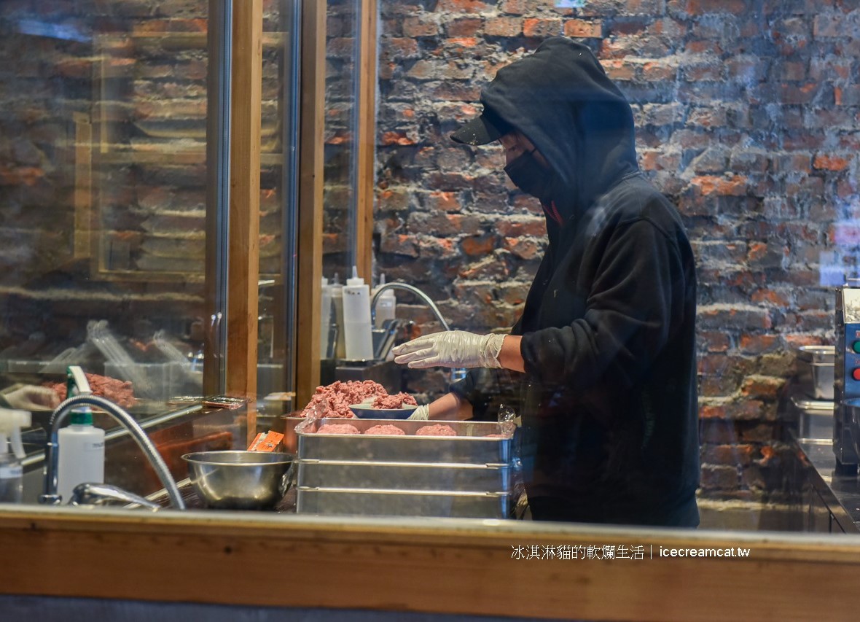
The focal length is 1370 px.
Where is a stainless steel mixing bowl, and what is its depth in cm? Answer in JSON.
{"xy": [239, 477], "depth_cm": 226.0}
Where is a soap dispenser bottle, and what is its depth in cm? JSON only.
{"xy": [79, 444], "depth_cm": 213.7}
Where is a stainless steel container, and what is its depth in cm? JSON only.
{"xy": [404, 470], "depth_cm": 226.6}
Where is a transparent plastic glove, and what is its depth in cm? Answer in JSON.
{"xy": [450, 350], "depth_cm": 276.2}
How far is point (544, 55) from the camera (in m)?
2.54
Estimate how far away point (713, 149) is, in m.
2.64
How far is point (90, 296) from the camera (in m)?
2.51
